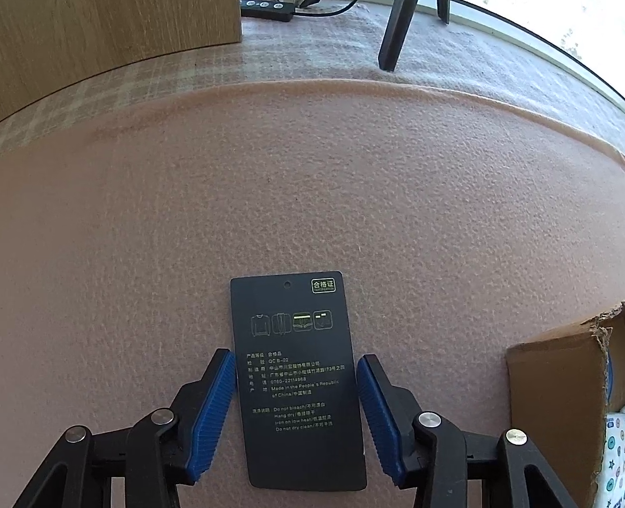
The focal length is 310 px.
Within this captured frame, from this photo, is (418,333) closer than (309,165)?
Yes

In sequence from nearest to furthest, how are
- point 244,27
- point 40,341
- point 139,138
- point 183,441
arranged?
1. point 183,441
2. point 40,341
3. point 139,138
4. point 244,27

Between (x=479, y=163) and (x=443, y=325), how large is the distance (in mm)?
115

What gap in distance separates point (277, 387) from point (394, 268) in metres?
0.076

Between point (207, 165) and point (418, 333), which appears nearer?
point (418, 333)

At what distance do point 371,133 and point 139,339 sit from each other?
0.550 ft

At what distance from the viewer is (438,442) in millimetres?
62

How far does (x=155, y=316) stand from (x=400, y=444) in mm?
111

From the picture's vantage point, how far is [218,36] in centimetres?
19.6

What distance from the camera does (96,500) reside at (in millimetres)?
42

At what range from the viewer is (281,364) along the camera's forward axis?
11.9 centimetres

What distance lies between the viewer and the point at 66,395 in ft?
0.332

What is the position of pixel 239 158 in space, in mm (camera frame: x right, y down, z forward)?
(-39, -52, 157)

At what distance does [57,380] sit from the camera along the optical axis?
0.103 m

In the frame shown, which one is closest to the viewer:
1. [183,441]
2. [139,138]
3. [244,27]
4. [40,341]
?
[183,441]

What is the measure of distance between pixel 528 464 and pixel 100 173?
230 mm

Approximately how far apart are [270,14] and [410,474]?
33.1cm

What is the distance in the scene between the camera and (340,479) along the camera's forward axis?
104 mm

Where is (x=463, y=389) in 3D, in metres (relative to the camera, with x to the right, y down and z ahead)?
(0.074, 0.064, 0.125)

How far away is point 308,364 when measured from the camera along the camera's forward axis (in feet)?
0.393

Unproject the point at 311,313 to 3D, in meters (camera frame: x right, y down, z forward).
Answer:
(0.000, 0.025, 0.128)

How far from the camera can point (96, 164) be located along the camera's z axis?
0.149 metres
